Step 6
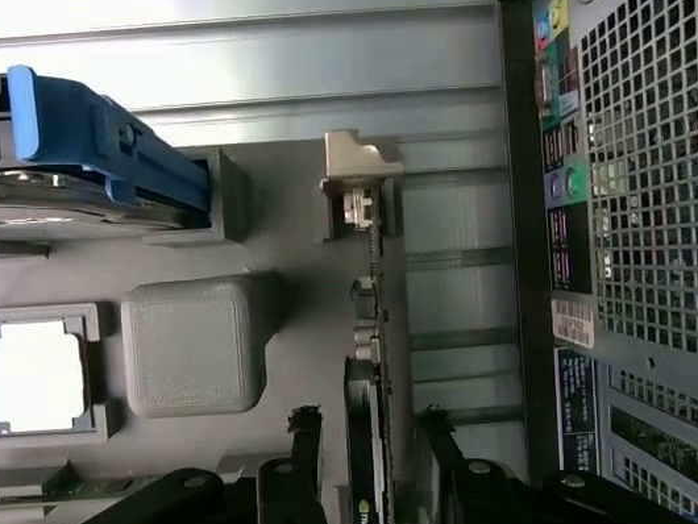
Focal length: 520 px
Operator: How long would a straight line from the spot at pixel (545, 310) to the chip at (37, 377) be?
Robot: 23.6 cm
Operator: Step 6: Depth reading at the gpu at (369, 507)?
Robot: 17.7 cm
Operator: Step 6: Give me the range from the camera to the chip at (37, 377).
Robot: 23.1 cm
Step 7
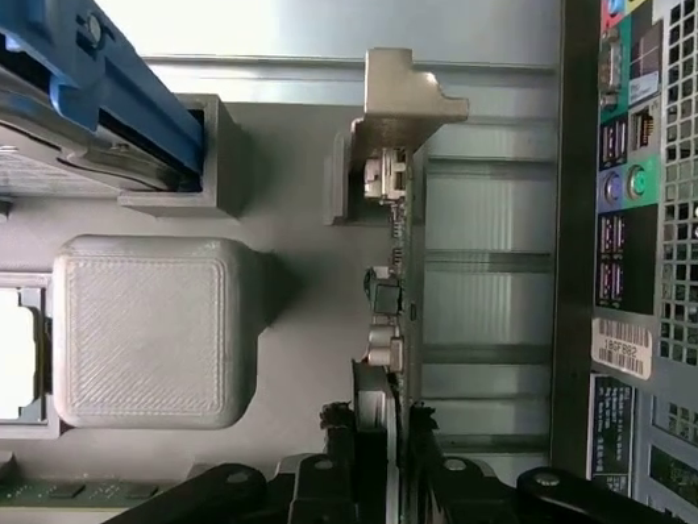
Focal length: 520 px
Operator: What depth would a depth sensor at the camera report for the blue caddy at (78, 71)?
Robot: 8.3 cm
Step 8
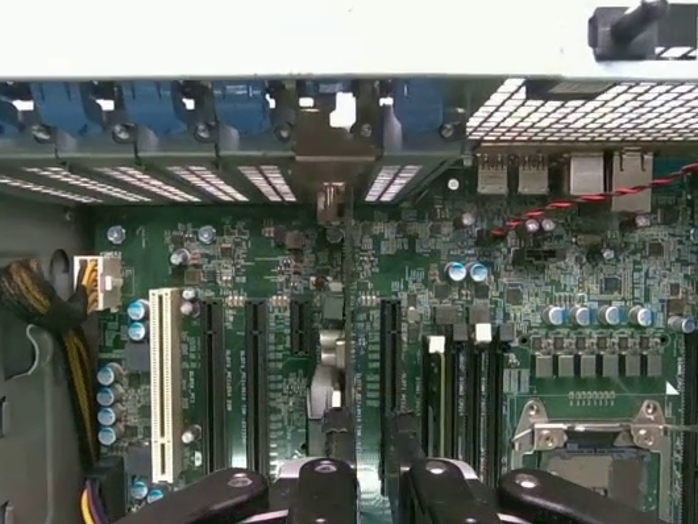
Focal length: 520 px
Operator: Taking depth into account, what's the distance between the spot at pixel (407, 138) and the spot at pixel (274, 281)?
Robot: 12.5 cm
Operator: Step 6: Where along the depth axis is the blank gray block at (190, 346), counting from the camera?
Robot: 10.8 cm
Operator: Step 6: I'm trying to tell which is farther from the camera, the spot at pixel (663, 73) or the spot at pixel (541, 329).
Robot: the spot at pixel (541, 329)
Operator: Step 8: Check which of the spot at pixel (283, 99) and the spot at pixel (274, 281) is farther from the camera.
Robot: the spot at pixel (274, 281)
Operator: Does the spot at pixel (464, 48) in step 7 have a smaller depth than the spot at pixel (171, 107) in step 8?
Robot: no
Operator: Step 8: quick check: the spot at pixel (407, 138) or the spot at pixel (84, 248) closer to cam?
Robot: the spot at pixel (407, 138)
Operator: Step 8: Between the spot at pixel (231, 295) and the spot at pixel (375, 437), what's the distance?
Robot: 9.4 cm
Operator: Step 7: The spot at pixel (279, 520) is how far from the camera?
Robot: 9.5 cm
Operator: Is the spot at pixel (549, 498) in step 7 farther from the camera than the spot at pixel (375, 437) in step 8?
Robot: no
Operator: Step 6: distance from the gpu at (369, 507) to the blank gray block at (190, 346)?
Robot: 10.5 cm
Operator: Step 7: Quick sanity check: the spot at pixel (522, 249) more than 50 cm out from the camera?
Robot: no
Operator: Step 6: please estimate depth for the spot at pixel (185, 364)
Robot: 10.8 cm
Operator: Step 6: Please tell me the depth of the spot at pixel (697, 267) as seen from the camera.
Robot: 14.5 cm
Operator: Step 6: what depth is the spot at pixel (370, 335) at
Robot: 17.9 cm
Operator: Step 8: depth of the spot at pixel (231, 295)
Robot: 23.9 cm
